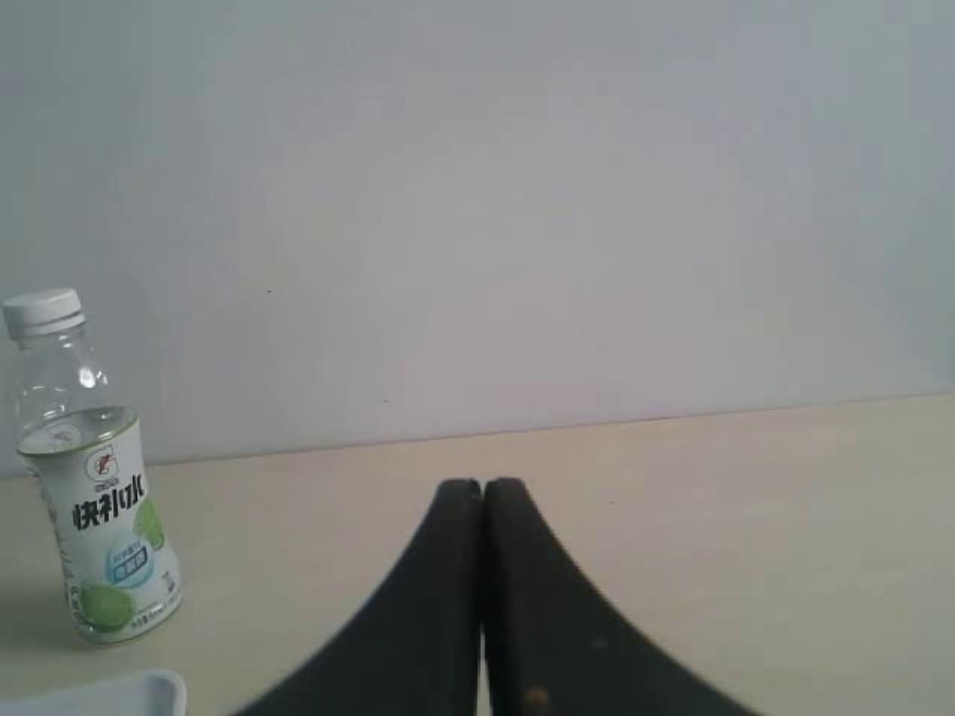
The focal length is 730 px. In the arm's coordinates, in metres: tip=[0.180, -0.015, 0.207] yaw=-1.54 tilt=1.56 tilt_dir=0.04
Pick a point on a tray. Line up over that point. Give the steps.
Tray: pixel (105, 694)
Going straight down, the gripper lands: below the picture
Offset right in the picture ≈ -0.238 m
Offset up in the picture ≈ 0.221 m
Picture right, in the arm's axes = (cos(yaw), sin(yaw)) = (cos(-1.54), sin(-1.54)) = (0.031, -1.000)
Picture up, in the arm's axes = (-sin(yaw), cos(yaw)) = (1.000, 0.031)
Move = offset right * picture right + offset up * picture up = -0.238 * (0.031, -1.000) + 0.221 * (1.000, 0.031) = (0.214, 0.245) m
Target = tip + move = (0.180, -0.015) + (0.214, 0.245) = (0.394, 0.230) m
Length of the move = sqrt(0.214^2 + 0.245^2) = 0.325 m
Lined up before moving (within 0.02 m)? 0.325 >= 0.02, so no
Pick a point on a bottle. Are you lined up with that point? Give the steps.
Bottle: pixel (99, 515)
Going straight down, the gripper lands: below the picture
Offset right in the picture ≈ -0.247 m
Offset up in the picture ≈ 0.283 m
Picture right, in the arm's axes = (cos(yaw), sin(yaw)) = (cos(-1.54), sin(-1.54)) = (0.031, -1.000)
Picture up, in the arm's axes = (-sin(yaw), cos(yaw)) = (1.000, 0.031)
Move = offset right * picture right + offset up * picture up = -0.247 * (0.031, -1.000) + 0.283 * (1.000, 0.031) = (0.275, 0.256) m
Target = tip + move = (0.180, -0.015) + (0.275, 0.256) = (0.455, 0.241) m
Length of the move = sqrt(0.275^2 + 0.256^2) = 0.376 m
Lined up (within 0.02 m)? 0.376 >= 0.02, so no
